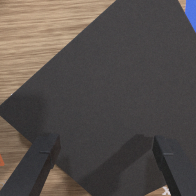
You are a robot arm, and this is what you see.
The camera's distance to point (x=83, y=83) comes out to 0.112 metres.
Measured from the camera, the farther of point (x=21, y=80) and the box at (x=129, y=99) is point (x=21, y=80).
Point (x=43, y=86) sits 0.115 metres from the camera.
